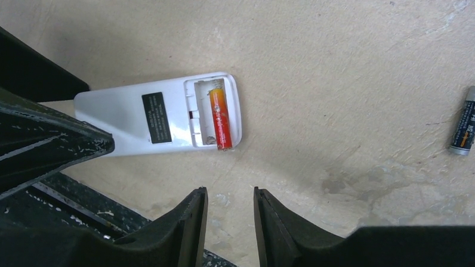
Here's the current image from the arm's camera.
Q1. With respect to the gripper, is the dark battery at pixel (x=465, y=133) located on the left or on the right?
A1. right

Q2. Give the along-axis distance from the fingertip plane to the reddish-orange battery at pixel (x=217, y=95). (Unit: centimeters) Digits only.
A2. 6.4

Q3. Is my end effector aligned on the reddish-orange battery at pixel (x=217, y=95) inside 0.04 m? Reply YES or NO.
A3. YES.

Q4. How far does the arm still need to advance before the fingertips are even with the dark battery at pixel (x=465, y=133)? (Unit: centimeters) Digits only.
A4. 2.8

